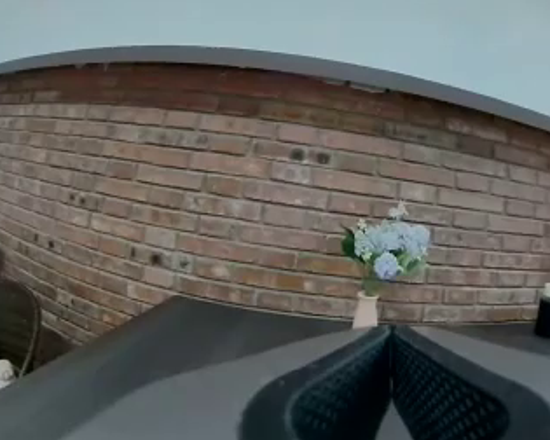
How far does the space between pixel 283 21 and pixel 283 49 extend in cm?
9.0

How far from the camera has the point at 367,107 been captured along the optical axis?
0.69m

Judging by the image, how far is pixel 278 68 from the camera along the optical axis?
69.2 cm

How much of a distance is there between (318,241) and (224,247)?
26.9 centimetres

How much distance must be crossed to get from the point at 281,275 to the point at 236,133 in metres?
0.42

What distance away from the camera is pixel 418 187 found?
66.1cm

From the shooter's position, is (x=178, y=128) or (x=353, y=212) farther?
(x=178, y=128)

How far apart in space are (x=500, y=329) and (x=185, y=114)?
1153 mm

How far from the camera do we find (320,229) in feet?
2.40

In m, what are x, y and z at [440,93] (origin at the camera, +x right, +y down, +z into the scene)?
(0.422, -0.348, 0.558)

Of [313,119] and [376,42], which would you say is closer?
[376,42]

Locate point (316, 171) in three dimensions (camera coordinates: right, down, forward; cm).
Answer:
(11.2, -13.3, 72.9)

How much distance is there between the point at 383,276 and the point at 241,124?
588mm

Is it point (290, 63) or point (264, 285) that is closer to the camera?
point (290, 63)

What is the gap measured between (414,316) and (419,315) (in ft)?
0.06

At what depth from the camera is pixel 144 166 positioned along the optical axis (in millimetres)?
858

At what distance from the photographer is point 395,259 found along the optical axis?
43.2 centimetres

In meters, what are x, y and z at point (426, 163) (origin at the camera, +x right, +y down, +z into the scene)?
(0.424, -0.163, 0.652)

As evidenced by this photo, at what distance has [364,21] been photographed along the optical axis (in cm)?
55.4

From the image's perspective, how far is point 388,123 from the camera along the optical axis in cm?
67.6

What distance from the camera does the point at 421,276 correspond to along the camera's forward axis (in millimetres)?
667
